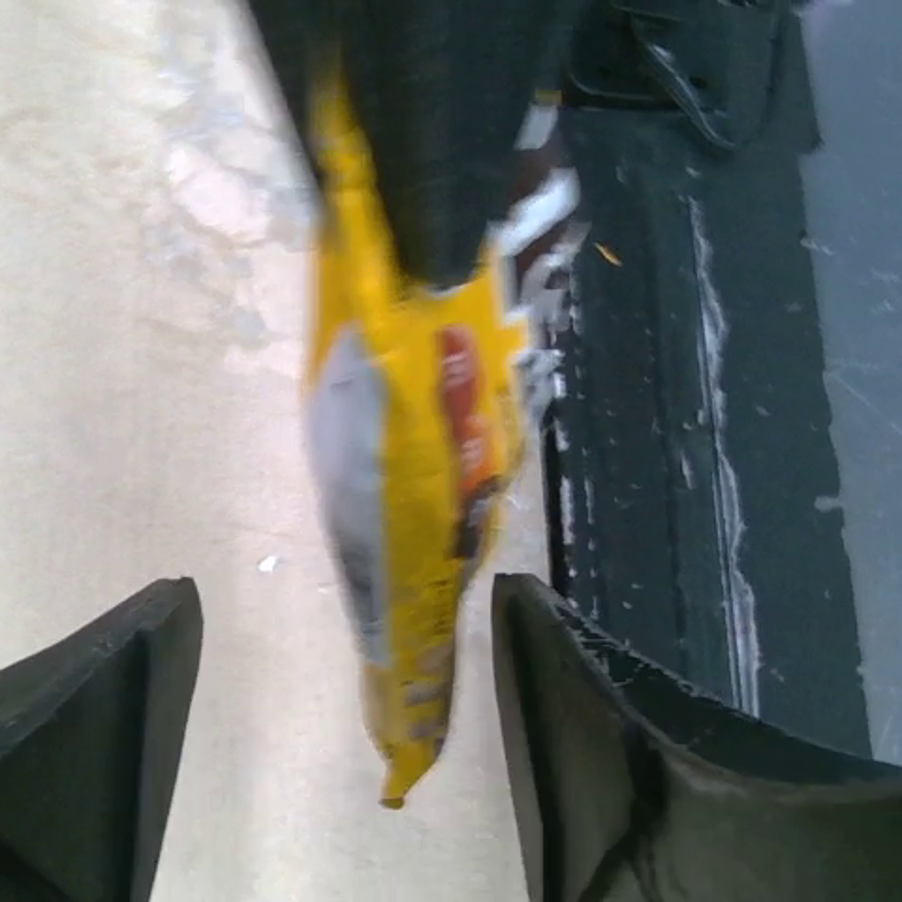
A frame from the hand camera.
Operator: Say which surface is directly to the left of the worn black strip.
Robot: The pale, scuffed surface
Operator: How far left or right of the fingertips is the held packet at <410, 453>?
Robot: Around 0.010 m to the right.
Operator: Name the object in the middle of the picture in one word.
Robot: Wrapper
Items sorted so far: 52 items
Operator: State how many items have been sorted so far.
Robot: So far, 52 items have been sorted.
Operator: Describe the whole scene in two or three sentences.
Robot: A crumpled, mostly yellow wrapper hangs from a dark gripper at the top of the view, slightly blurred. Behind it is a pale, scuffed surface on the left and a worn black strip running down the right. Two more dark gripper-like pieces reach in from the lower corners.
